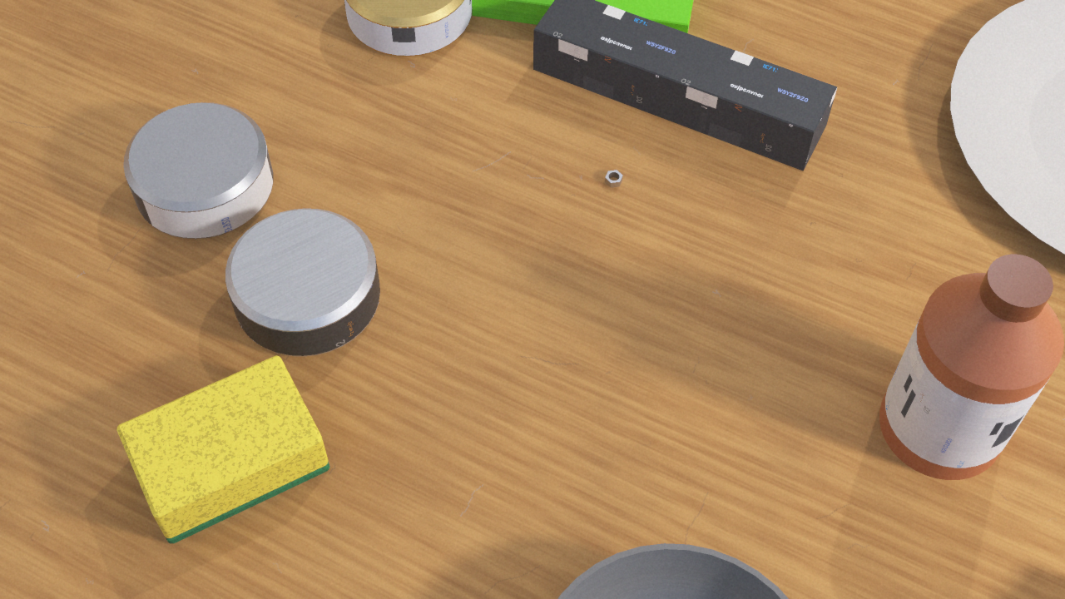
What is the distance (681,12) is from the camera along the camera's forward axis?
2.892 ft

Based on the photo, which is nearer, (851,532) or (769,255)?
(851,532)

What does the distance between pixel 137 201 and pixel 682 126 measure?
342 mm

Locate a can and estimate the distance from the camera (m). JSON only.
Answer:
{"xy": [303, 282], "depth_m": 0.742}

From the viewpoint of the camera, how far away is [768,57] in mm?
887

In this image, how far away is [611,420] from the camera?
2.409 feet

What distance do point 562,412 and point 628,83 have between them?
23.2 centimetres

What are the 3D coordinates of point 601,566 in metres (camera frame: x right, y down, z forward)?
(0.034, 0.130, 0.643)

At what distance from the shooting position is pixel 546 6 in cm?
88.6

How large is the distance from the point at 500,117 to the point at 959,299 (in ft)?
1.096

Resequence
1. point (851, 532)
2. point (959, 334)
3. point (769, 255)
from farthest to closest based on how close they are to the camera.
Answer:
point (769, 255) > point (851, 532) > point (959, 334)

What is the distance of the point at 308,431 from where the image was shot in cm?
68.9

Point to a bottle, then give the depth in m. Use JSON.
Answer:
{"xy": [973, 368], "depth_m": 0.634}

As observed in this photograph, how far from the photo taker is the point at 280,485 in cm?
70.1

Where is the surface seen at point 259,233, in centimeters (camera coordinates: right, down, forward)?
(-15.7, -3.8, 76.1)

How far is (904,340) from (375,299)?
1.000 feet

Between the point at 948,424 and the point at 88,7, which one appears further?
the point at 88,7

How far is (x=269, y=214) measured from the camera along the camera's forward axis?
81.3 centimetres

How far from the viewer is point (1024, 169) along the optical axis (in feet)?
2.700
